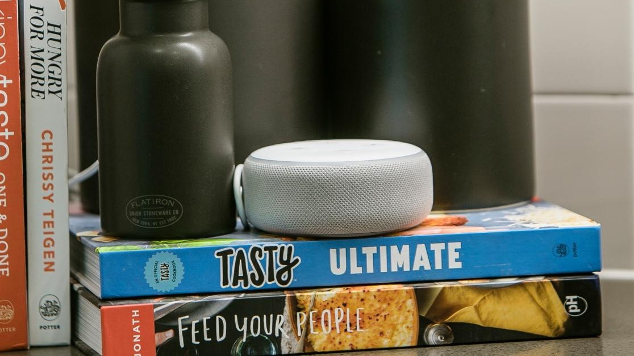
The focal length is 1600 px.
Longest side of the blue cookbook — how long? Around 26.7 centimetres, longest side.
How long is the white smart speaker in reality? I make the white smart speaker about 9.8 centimetres.
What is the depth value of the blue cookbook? It's about 81.1 centimetres away.
